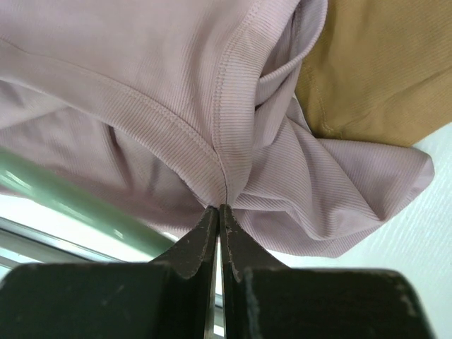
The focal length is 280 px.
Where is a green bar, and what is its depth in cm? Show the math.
Pixel: (21, 176)
Edges: (75, 219), (87, 193)
Size in pixels = √((87 - 75)² + (219 - 193)²) = 29 px
True size ≈ 1.1 cm
Distance from the camera = focal length × true size / size in pixels = 280 × 1.1 / 29 = 10.6 cm
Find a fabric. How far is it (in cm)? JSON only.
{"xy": [131, 98], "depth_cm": 14.0}
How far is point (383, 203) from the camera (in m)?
0.152
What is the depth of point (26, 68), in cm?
15.1
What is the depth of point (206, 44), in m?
0.141
